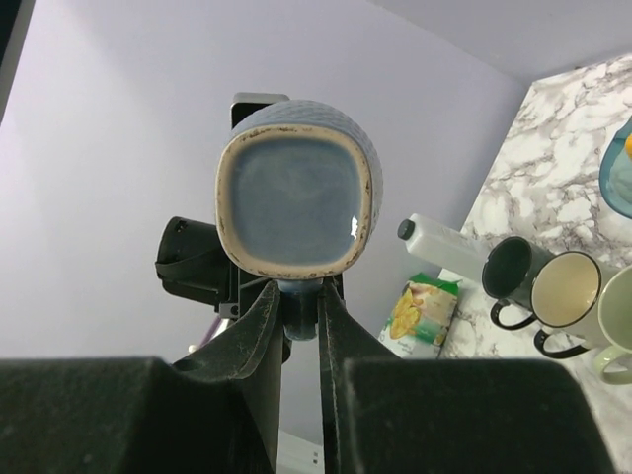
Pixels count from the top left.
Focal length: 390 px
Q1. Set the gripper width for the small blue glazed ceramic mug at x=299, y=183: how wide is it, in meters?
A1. 0.045 m.

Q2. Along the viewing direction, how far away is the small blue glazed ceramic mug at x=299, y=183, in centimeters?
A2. 10.5 cm.

